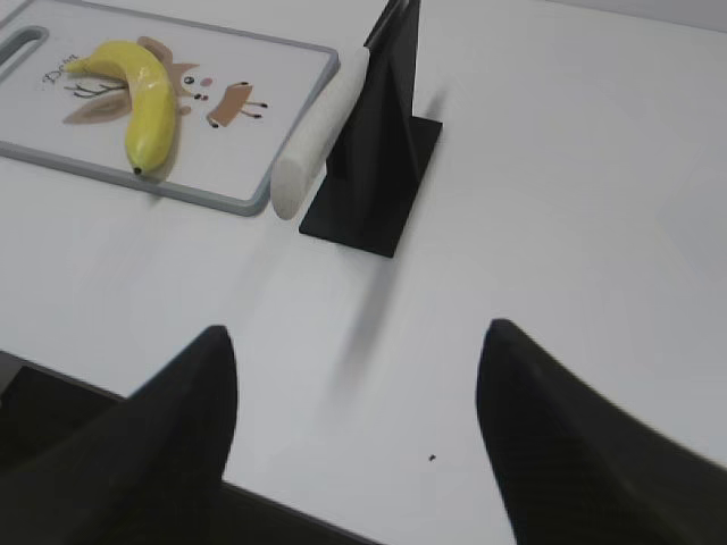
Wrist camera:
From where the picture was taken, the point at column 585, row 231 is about 43.7 cm away.
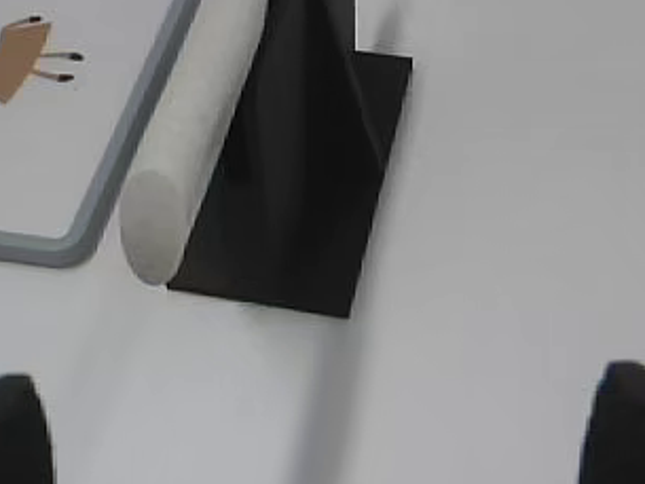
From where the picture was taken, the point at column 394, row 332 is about 41.2 cm away.
